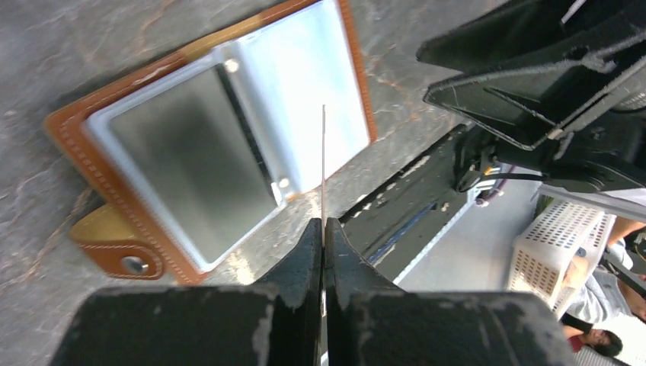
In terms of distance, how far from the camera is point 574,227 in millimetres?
660

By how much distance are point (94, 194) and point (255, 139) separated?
7.4 centimetres

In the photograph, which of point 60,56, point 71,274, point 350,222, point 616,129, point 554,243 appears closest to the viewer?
point 60,56

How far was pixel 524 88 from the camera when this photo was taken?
206mm

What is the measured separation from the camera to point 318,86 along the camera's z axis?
0.187m

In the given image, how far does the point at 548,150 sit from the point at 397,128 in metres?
0.207

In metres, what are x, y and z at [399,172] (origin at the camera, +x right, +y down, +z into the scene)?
(0.065, -0.010, 0.301)

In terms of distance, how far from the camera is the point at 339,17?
0.593 feet

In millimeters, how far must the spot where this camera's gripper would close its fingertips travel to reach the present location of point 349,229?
122

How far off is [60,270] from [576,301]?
1.711 m

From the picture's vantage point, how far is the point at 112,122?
119 mm

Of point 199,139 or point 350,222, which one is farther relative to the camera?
point 350,222

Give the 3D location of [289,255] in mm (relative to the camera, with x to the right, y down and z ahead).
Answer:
(-12, 22, 100)

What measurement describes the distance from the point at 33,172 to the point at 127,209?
3.3 cm

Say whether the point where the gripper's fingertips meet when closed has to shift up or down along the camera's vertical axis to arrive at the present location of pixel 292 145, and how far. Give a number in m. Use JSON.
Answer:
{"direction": "up", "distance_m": 0.041}

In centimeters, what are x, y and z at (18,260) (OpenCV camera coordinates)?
(-11.8, 2.9, 12.4)

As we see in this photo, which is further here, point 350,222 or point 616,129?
point 616,129

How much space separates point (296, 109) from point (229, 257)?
0.309 feet

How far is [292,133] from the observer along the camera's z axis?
0.187 metres

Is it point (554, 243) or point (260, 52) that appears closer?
point (260, 52)

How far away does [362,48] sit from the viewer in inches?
8.54

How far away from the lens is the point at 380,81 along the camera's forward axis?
0.788 ft

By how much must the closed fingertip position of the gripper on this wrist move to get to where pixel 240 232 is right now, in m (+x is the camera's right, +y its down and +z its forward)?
(-0.046, 0.008, 0.029)

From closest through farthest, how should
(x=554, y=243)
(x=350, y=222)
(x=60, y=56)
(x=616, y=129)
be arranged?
(x=60, y=56), (x=350, y=222), (x=616, y=129), (x=554, y=243)

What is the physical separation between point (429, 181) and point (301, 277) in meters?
0.282

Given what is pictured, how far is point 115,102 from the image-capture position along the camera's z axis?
0.119 meters

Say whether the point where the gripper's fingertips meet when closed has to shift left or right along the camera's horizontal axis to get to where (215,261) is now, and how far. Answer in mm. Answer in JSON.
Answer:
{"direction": "left", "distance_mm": 57}
